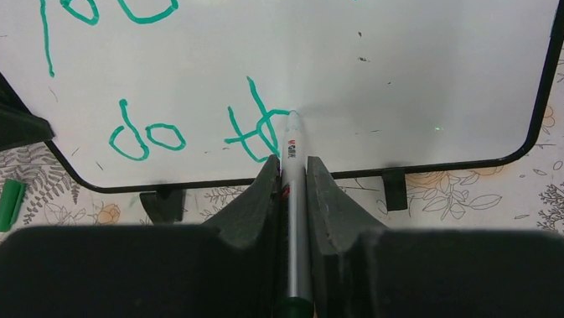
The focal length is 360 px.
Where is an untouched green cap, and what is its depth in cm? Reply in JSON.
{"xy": [14, 188], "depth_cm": 29.1}
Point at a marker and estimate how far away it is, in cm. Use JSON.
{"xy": [291, 244], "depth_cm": 9.6}
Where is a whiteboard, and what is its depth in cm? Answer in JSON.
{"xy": [152, 20], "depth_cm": 17.6}
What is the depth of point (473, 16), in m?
0.159
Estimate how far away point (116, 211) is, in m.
0.277
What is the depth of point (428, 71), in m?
0.178
